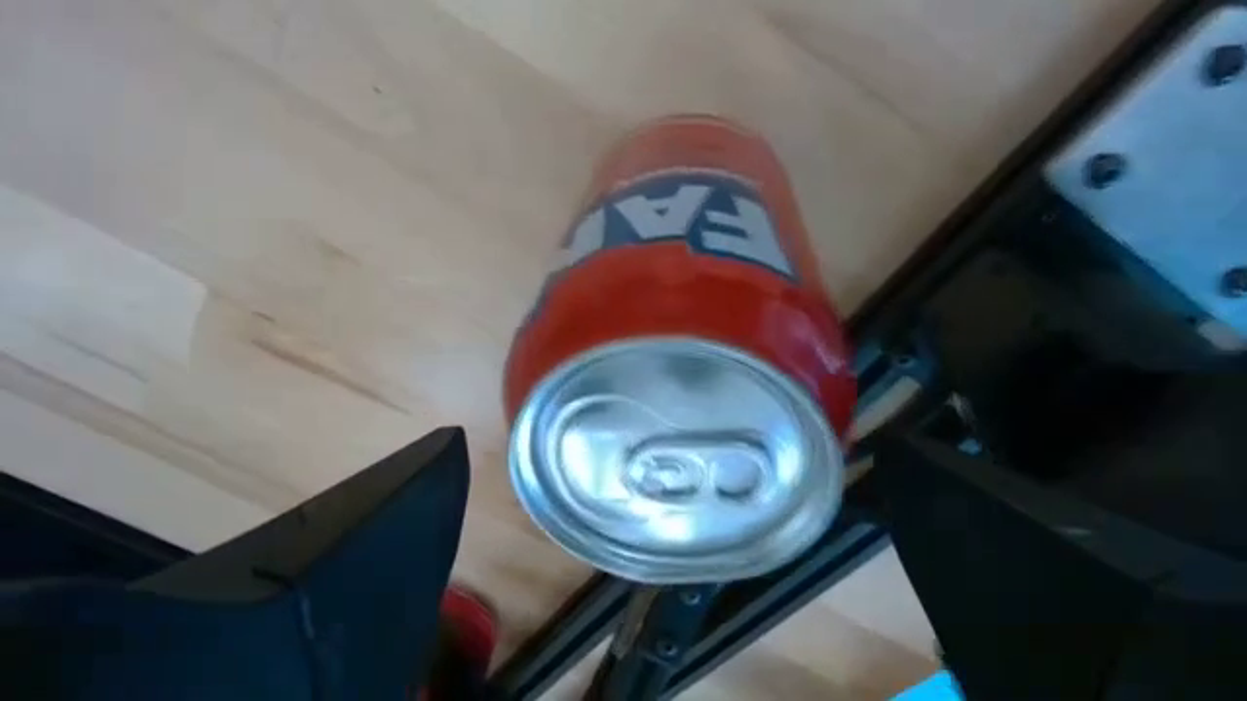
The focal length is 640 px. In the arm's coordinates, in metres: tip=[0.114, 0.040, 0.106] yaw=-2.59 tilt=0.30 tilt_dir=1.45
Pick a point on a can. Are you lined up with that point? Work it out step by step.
Can: at (682, 392)
Going straight down, the gripper lands at: (682, 457)
Gap right in the picture: about -0.001 m
Gap up in the picture: about 0.018 m
Picture right, in the arm's axes = (cos(yaw), sin(yaw)) = (cos(-2.59), sin(-2.59)) = (-0.852, -0.524)
Picture up, in the arm's axes = (-sin(yaw), cos(yaw)) = (0.524, -0.852)
Move = gap right * picture right + gap up * picture up = -0.001 * (-0.852, -0.524) + 0.018 * (0.524, -0.852) = (0.010, -0.015) m
Target = tip + move = (0.114, 0.040) + (0.010, -0.015) = (0.124, 0.025) m
Distance to move = sqrt(0.010^2 + (-0.015)^2) = 0.018 m
Lined up (within 0.02 m)? 0.018 < 0.02, so yes
